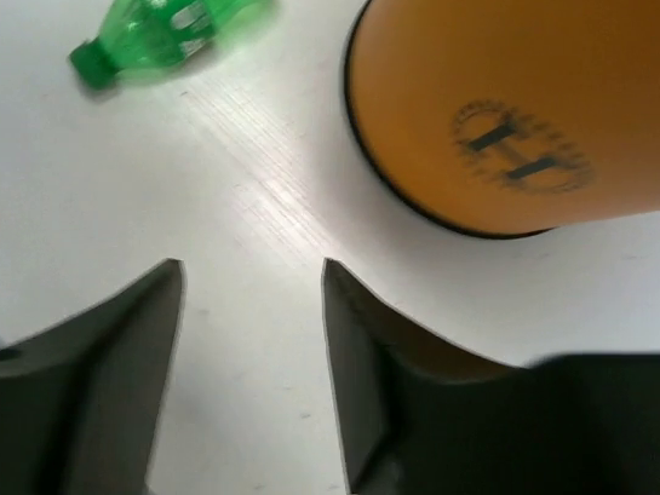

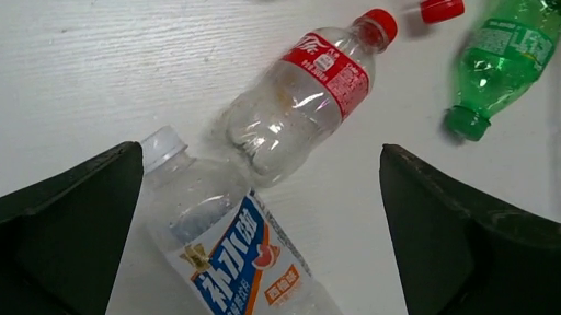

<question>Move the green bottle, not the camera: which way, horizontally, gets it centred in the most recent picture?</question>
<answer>Left.</answer>
